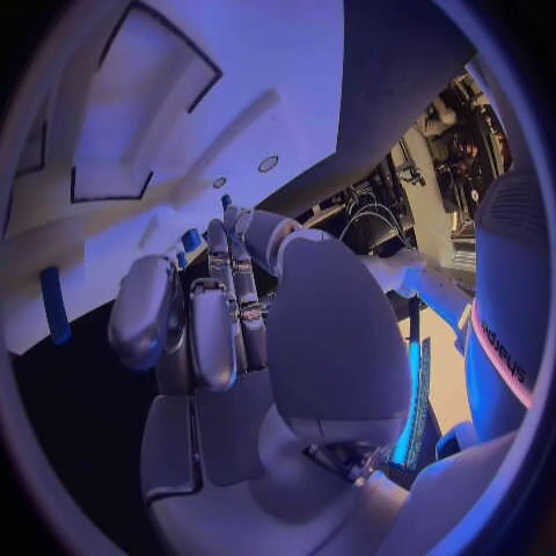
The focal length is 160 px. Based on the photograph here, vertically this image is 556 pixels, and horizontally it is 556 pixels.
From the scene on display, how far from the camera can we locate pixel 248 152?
114mm

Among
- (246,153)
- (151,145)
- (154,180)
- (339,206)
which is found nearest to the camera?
(151,145)

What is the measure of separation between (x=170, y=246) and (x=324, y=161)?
259 mm

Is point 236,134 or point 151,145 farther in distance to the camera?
point 236,134

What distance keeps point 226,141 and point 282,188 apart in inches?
6.79

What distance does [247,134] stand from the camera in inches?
3.73

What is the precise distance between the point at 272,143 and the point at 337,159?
0.18 m

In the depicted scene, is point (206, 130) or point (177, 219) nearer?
point (206, 130)

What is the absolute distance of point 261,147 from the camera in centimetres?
11.6

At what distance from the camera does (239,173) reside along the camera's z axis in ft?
0.44

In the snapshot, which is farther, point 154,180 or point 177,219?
point 177,219

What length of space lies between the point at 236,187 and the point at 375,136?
254mm

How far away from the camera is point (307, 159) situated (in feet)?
0.62

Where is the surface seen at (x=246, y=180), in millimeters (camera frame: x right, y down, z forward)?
(-31, -83, 154)

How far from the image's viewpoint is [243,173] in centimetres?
13.8

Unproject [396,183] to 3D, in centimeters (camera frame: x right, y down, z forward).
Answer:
(48.8, -30.1, 47.4)

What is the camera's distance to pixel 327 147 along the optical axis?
0.18 meters

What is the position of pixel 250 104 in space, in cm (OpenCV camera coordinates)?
(-1.5, -8.5, 7.4)

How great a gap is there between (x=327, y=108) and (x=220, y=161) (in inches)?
3.99

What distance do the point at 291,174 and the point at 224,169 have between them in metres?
0.13

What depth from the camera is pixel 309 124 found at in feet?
0.39

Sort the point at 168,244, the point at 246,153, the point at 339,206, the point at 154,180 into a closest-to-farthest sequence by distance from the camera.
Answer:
the point at 154,180, the point at 246,153, the point at 168,244, the point at 339,206

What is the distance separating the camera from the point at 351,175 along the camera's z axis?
1.316ft
